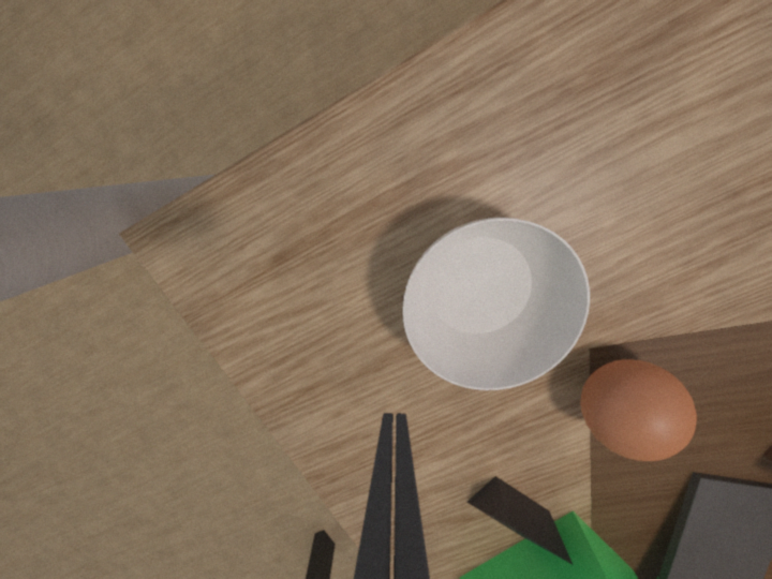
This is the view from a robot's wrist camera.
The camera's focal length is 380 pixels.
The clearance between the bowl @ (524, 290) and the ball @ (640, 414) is 4.4 cm.
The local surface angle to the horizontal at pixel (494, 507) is 90 deg.
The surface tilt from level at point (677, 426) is 21 deg.
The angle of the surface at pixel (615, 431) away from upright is 41 deg.
